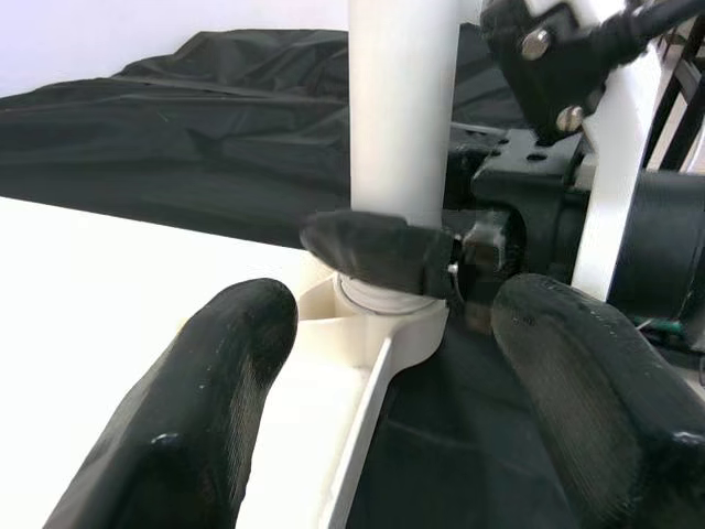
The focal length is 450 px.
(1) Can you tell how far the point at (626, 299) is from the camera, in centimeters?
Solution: approx. 12.3 cm
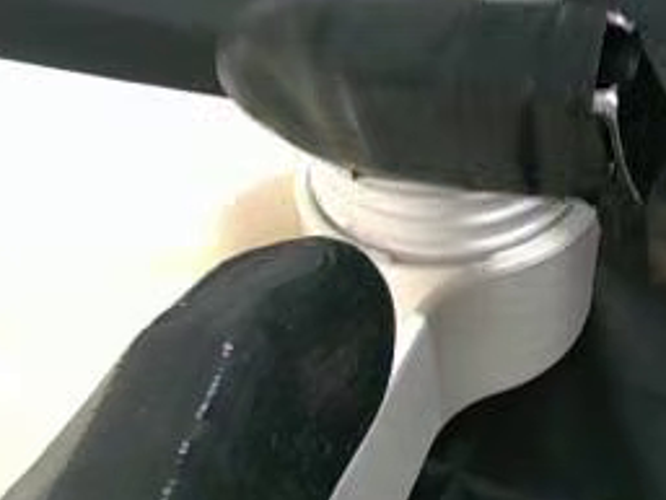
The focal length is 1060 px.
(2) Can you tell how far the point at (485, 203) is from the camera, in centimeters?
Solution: approx. 16.2 cm
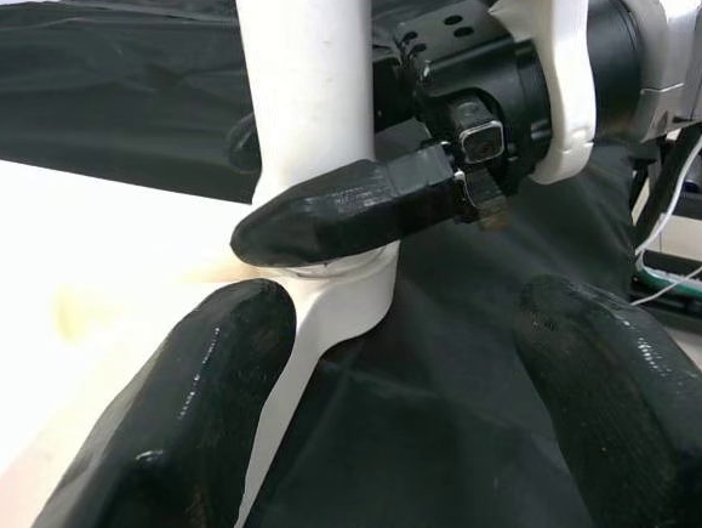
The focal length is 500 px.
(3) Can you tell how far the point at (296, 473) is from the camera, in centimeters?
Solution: approx. 16.8 cm
